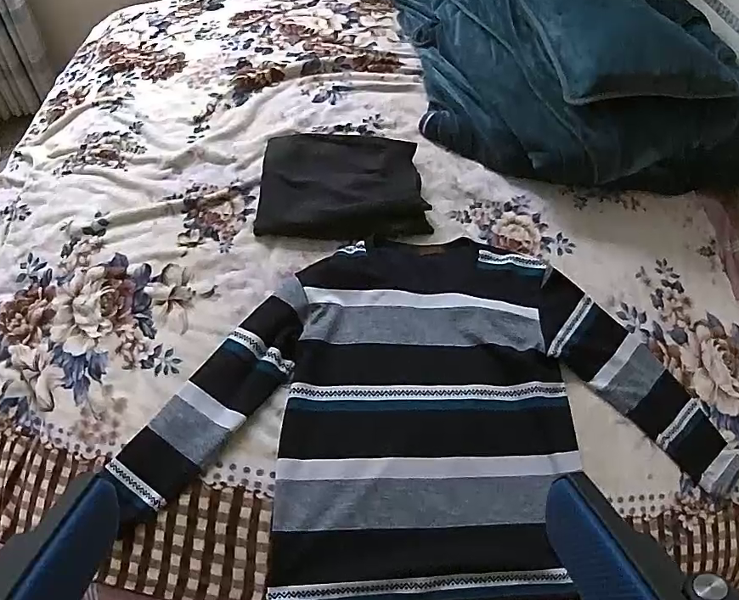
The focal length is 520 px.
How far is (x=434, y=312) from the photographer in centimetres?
103.7

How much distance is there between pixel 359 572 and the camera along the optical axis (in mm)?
744

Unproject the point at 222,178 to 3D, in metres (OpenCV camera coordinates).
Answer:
(-0.342, -0.290, 1.176)

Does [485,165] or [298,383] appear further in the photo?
[485,165]

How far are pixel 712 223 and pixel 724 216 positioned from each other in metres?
0.09

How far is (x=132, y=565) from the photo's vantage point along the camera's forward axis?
2.324ft

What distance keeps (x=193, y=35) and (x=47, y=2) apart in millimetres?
865

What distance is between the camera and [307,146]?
3.940ft

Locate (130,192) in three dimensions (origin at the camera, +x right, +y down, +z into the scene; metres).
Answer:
(-0.565, -0.264, 1.134)

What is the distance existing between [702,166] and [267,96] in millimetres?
1340

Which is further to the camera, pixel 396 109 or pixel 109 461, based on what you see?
pixel 396 109

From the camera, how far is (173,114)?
1.29m

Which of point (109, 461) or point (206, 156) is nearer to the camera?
point (109, 461)

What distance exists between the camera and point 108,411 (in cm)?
86.2

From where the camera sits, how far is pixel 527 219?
1253mm

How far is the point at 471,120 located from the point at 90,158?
3.297 ft

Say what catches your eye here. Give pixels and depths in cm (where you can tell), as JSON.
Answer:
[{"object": "folded black garment", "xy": [338, 188], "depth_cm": 112.9}, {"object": "pillow", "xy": [588, 77]}, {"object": "floral bed", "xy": [121, 221], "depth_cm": 108.5}]

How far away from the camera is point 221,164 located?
1.21 meters
